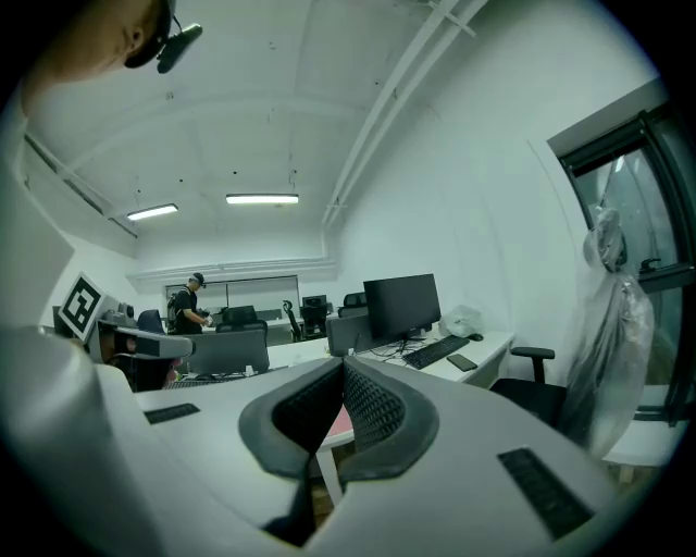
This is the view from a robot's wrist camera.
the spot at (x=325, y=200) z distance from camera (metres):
3.50
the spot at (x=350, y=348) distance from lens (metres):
0.98
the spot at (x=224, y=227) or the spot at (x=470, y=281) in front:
spot at (x=470, y=281)
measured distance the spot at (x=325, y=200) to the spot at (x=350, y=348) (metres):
3.35
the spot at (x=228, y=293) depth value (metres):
3.49
